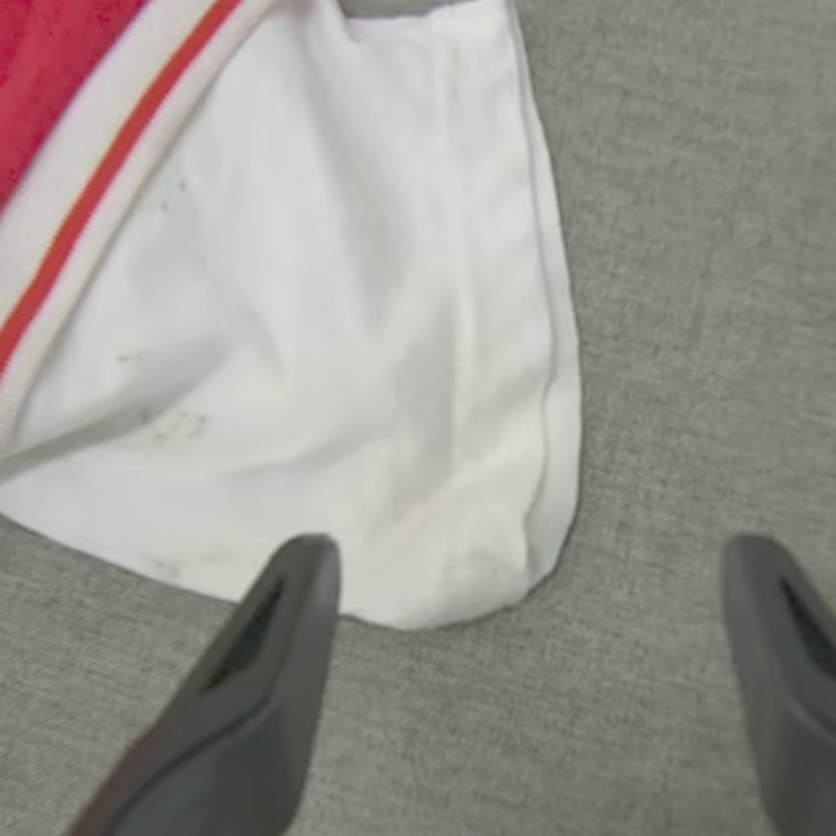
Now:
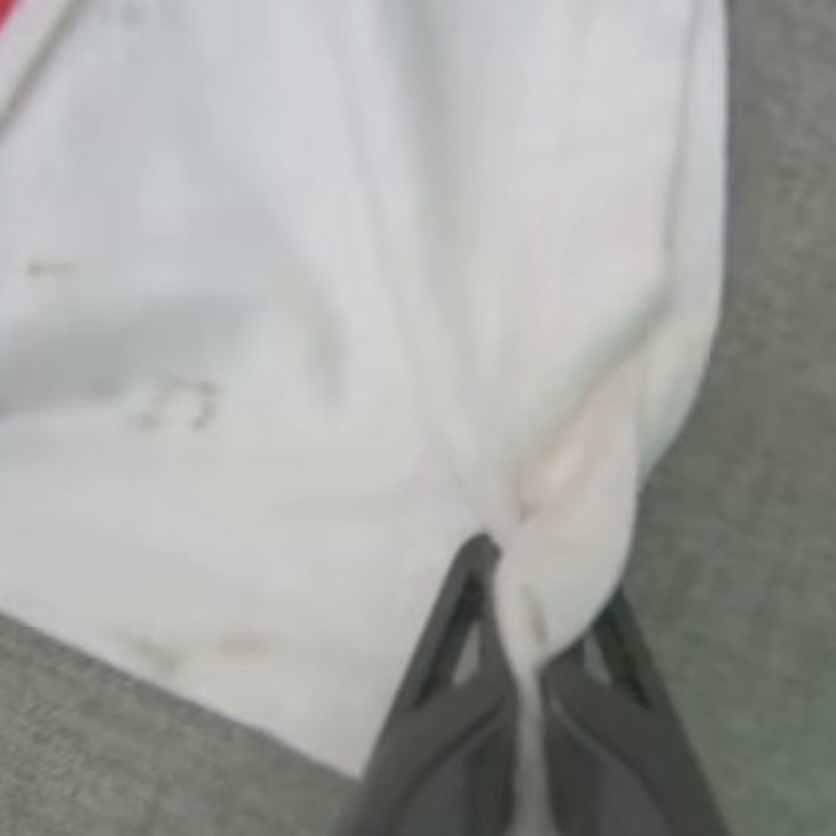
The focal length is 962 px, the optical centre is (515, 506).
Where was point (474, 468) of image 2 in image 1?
[416, 447]
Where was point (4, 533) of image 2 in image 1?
[114, 537]
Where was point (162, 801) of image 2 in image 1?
hidden
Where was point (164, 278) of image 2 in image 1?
[209, 363]
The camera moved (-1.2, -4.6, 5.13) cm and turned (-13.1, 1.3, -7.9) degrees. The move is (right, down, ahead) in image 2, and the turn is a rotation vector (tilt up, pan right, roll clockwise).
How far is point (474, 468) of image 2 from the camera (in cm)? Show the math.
Same point in image 1: (416, 447)
Lens distortion: small
Without the rotation = (416, 447) rotated by (13.1, -1.3, 7.9) degrees = (414, 204)
Parallax in y = 204 − 468 = -264 px
Pixels from centre = 204 − 506 = -302 px
Depth = (focal length × move down − pixels from centre × move ahead) / parallax = (962 × (-4.6) − (-302) × 5.13) / (-264) = (-4425.2 − (-1549.26)) / (-264) = -2875.94 / (-264) = 10.9 cm
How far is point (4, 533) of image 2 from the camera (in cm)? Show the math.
Same point in image 1: (114, 537)
Lens distortion: small
Without the rotation = (114, 537) rotated by (13.1, -1.3, 7.9) degrees = (92, 255)
Parallax in y = 255 − 533 = -278 px
Pixels from centre = 255 − 506 = -251 px
Depth = (focal length × move down − pixels from centre × move ahead) / parallax = (962 × (-4.6) − (-251) × 5.13) / (-278) = (-4425.2 − (-1287.63)) / (-278) = -3137.57 / (-278) = 11.3 cm
